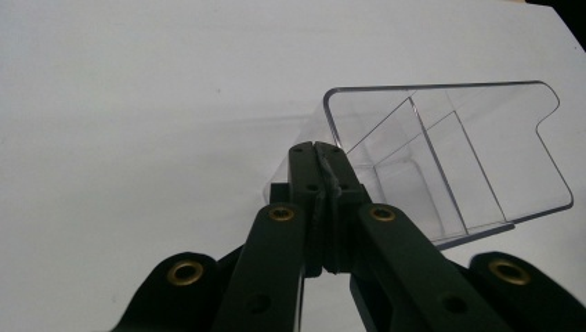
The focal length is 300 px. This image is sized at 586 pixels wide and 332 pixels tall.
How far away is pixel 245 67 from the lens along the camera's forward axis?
0.222 meters

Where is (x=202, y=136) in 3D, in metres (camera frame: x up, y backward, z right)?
(0.019, -0.193, -0.058)

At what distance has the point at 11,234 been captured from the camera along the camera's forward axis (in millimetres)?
146

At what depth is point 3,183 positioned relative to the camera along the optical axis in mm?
153

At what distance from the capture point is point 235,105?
20.8 cm

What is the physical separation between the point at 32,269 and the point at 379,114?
0.179 meters

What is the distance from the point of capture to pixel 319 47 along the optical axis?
9.89 inches

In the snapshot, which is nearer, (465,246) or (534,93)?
(534,93)

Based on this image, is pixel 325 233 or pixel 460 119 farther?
pixel 460 119

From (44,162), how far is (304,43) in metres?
0.196

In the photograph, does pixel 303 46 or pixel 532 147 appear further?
pixel 303 46

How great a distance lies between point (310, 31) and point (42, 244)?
23.4 cm

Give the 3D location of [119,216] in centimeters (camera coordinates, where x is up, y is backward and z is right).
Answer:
(-2.7, -16.2, -9.4)

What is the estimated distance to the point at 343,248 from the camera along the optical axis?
83 mm

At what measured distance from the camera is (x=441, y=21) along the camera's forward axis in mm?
317

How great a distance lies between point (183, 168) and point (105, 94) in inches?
2.65

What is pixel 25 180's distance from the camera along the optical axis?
15.6cm
